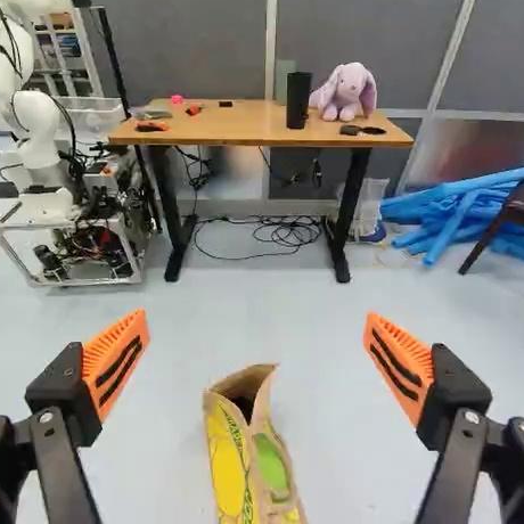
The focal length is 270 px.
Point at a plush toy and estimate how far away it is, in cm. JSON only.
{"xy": [345, 91], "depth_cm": 103.9}
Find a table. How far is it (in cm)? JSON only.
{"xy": [234, 125], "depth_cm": 102.6}
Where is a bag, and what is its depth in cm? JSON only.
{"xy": [251, 474], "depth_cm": 57.4}
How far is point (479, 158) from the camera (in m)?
1.549
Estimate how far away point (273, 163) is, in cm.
160.3
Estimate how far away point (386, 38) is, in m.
1.186
